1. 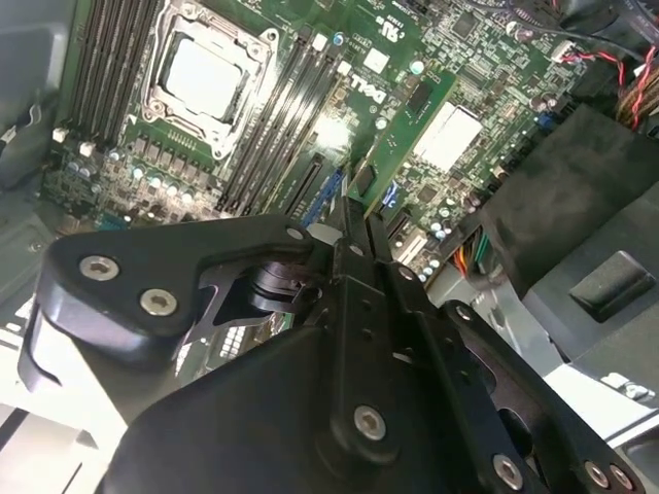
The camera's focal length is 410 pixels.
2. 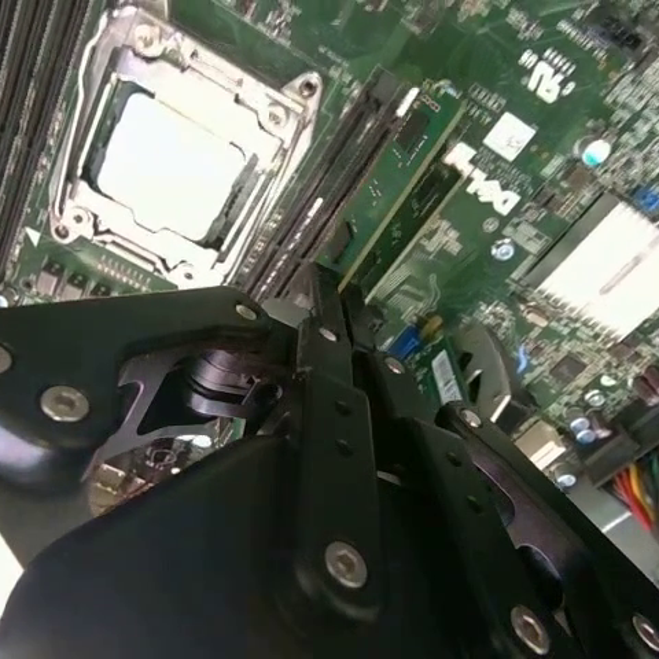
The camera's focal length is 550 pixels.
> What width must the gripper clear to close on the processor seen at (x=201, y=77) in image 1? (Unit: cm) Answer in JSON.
{"value_cm": 4.5}
